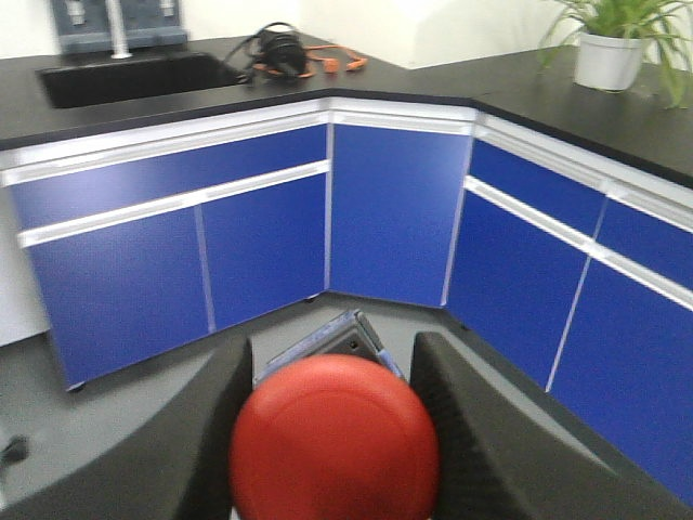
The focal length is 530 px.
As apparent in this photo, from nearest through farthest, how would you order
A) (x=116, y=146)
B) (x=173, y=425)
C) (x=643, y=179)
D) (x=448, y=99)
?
(x=173, y=425) < (x=643, y=179) < (x=116, y=146) < (x=448, y=99)

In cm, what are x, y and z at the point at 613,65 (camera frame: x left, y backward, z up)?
(-70.4, -135.8, 43.0)

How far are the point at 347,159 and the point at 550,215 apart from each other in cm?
55.6

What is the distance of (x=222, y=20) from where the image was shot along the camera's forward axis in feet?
5.935

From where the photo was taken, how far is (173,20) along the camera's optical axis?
168.3cm

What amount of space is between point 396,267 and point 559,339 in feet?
1.684

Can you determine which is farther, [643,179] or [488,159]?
[488,159]

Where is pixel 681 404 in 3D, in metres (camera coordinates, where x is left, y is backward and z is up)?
(-0.694, -1.074, -0.337)

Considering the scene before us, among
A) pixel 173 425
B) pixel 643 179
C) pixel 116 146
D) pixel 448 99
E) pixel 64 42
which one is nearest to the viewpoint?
pixel 173 425

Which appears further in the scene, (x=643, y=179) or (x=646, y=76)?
(x=646, y=76)

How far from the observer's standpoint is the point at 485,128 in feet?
4.386

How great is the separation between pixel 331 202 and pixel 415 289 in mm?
385

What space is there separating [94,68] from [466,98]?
1.006 metres

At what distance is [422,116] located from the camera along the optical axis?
138.3 cm

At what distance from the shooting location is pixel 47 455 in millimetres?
1290

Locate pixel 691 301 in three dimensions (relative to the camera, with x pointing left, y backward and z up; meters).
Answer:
(-0.667, -1.005, -0.122)

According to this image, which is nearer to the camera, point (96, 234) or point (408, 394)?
point (408, 394)

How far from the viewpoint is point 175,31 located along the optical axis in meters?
1.702

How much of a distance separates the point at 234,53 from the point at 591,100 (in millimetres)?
992

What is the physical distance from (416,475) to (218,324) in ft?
5.009

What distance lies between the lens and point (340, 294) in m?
1.815

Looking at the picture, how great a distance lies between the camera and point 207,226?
4.573 ft

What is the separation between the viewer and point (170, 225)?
1334 mm
